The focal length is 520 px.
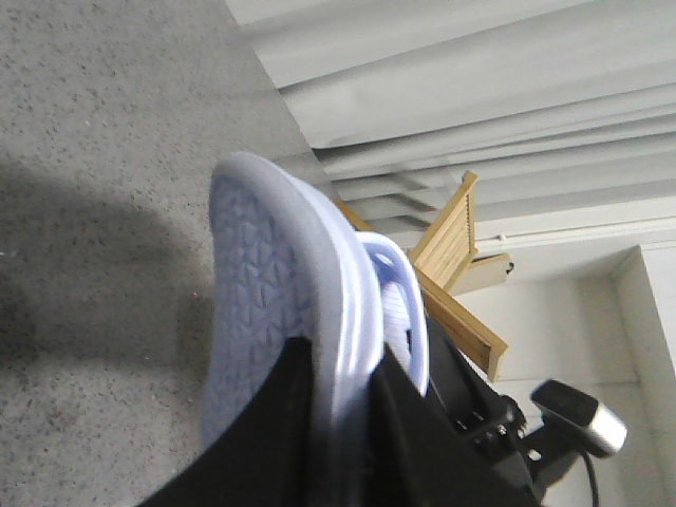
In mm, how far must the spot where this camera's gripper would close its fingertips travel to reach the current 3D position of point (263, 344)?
27

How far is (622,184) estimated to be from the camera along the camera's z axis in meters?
1.132

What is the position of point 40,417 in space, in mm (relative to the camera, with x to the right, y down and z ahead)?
(-149, 93, 263)

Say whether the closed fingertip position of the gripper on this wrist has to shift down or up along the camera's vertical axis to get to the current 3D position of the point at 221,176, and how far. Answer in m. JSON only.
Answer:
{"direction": "up", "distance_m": 0.050}

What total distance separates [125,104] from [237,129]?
20.8cm

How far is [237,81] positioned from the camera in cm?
59.0

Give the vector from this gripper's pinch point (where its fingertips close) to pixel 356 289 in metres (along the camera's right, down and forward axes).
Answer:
(0.004, -0.021, -0.009)

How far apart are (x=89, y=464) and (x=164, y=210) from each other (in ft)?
0.600

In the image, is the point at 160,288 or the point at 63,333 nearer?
the point at 63,333

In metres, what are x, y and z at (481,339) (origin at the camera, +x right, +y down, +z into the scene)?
(0.230, 0.173, 0.843)

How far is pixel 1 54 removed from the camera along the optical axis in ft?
0.880

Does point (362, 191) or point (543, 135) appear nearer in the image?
point (543, 135)

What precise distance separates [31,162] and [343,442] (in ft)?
0.848

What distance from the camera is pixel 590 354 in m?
1.684

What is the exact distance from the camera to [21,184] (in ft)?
0.888

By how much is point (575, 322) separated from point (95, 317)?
5.594ft

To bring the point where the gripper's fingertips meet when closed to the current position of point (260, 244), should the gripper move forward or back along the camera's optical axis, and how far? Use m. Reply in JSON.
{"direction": "forward", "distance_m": 0.022}

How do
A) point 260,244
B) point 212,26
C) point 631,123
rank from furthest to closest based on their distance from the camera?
point 631,123
point 212,26
point 260,244

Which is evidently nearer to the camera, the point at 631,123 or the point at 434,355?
the point at 434,355

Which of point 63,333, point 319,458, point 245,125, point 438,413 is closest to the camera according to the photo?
point 319,458

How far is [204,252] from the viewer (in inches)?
18.07

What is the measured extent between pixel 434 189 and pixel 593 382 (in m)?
0.986

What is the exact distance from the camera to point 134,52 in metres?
0.390

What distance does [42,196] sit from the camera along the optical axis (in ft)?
0.930

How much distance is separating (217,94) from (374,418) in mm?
487

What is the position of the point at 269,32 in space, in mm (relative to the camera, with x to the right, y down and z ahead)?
(-86, -249, 652)

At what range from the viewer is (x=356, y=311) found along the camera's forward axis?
0.105 metres
